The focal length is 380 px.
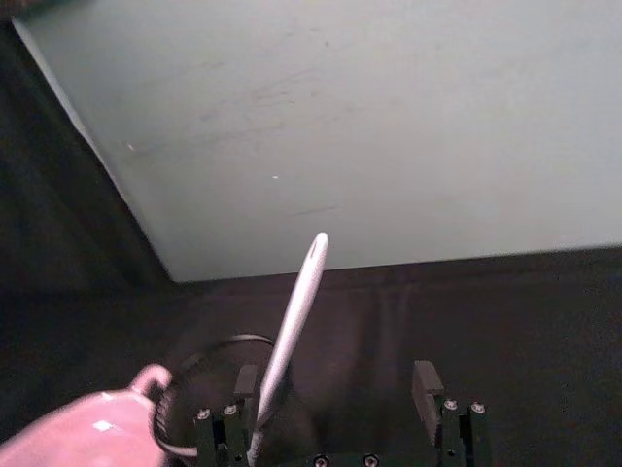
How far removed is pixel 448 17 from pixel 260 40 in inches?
12.29

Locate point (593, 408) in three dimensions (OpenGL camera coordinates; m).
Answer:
(0.195, -0.120, -0.262)

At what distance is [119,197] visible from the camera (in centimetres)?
92.1

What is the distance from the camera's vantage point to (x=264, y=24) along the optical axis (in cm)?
65.6

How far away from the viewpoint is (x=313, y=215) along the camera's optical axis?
2.727 ft

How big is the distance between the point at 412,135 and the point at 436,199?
13.6cm

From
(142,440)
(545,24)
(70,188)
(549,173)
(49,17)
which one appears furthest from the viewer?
(70,188)

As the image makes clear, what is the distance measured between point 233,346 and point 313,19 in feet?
1.859

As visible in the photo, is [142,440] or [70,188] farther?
[70,188]

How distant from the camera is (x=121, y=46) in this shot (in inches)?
29.47

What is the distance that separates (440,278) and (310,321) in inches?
5.94

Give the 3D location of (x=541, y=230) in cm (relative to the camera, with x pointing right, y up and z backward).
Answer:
(43.3, 0.7, -71.1)

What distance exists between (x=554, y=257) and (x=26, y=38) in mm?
1026

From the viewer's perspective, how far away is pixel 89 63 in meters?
0.790

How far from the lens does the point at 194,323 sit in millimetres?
492

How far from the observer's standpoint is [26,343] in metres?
0.588

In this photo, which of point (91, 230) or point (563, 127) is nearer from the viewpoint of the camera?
point (563, 127)

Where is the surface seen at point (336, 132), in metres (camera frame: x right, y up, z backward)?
(0.049, 0.190, -0.721)

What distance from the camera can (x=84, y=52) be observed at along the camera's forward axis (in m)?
0.781

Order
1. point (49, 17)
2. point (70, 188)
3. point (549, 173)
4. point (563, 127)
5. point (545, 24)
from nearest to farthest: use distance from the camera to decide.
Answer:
point (545, 24) < point (563, 127) < point (549, 173) < point (49, 17) < point (70, 188)

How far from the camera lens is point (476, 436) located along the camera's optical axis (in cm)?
12.7

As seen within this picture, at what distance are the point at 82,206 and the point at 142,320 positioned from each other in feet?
1.661

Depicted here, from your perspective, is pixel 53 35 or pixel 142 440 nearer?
pixel 142 440
